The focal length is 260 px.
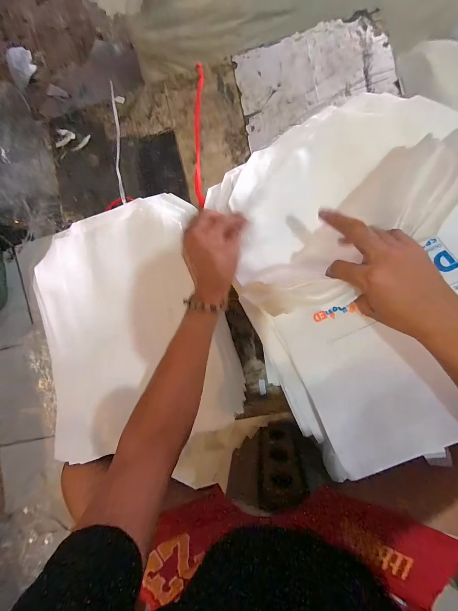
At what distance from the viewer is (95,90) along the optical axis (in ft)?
3.710

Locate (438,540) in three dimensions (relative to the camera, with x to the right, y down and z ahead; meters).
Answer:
(0.318, 0.356, 0.395)

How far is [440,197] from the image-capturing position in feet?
0.955

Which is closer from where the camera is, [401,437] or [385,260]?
[385,260]

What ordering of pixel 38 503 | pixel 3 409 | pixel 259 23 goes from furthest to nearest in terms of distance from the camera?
1. pixel 38 503
2. pixel 3 409
3. pixel 259 23

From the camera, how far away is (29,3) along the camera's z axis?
105.1cm

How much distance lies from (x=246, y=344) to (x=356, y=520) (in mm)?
351

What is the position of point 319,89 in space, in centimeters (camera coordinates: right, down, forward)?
(18.2, -43.5, 52.6)

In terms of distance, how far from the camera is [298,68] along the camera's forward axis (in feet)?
1.719

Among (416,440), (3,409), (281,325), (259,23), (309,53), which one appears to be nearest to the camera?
(416,440)

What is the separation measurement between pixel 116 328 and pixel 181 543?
413 millimetres

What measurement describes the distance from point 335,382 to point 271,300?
0.577ft

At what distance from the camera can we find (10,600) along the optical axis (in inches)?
42.75

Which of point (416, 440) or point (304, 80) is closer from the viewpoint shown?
point (416, 440)

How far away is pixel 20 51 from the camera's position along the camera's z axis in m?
1.050

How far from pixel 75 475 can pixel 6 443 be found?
82.2cm

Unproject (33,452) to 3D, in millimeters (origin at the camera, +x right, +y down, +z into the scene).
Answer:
(-840, 630, 1120)

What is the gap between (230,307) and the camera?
0.580m

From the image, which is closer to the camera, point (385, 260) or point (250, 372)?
point (385, 260)

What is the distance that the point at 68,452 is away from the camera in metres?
0.522

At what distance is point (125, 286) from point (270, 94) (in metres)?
0.498

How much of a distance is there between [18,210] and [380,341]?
1227mm

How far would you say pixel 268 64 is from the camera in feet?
1.733
